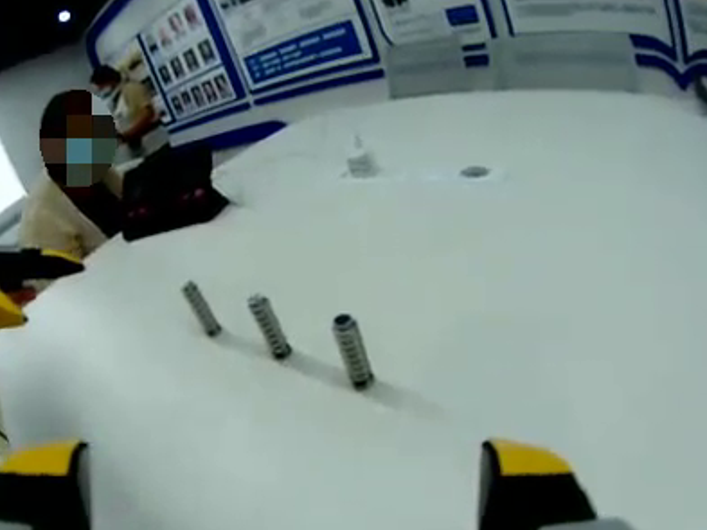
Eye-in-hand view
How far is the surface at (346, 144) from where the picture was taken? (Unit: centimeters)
It's 76.0 centimeters away.

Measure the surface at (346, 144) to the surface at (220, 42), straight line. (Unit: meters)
Estimated: 2.509 meters.

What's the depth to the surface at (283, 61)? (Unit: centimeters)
About 240.8 centimeters from the camera.

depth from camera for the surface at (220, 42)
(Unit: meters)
That's 2.488 meters.

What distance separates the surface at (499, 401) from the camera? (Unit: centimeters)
20.6 centimeters.

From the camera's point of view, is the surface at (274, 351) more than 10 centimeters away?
yes

